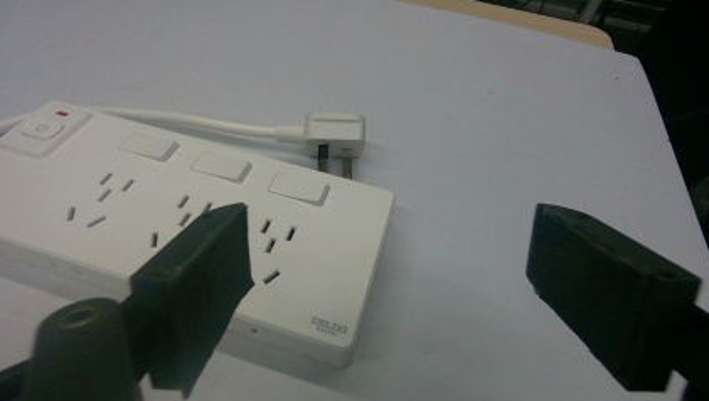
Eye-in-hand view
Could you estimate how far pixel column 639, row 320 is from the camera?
67 mm.
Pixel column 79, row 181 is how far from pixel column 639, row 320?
227 mm.
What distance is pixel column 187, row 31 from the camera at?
319 mm.
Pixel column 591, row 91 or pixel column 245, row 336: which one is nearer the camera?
Pixel column 245, row 336.
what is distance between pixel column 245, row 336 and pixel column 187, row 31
279 mm.
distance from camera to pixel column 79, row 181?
184 mm.
